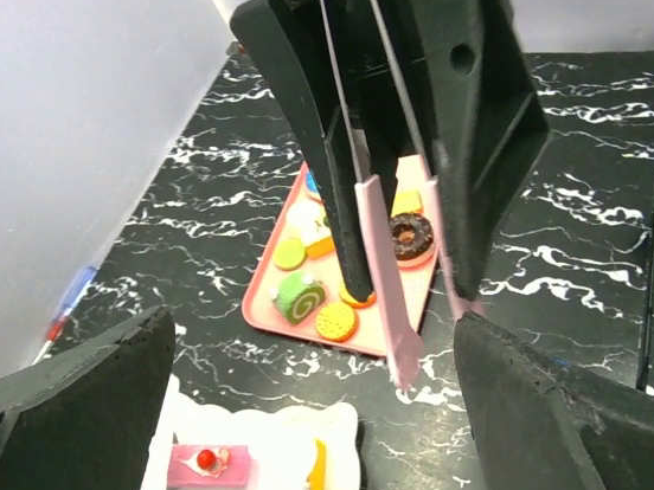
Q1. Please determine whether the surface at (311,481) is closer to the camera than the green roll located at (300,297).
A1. Yes.

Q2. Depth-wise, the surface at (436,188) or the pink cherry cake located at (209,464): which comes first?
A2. That would be the surface at (436,188).

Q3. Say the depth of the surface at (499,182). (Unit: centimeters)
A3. 19.6 cm from the camera.

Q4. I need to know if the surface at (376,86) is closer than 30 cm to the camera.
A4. Yes.

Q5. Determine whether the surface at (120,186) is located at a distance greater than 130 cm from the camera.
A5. No.

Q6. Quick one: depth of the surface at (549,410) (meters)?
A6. Looks like 0.088 m.

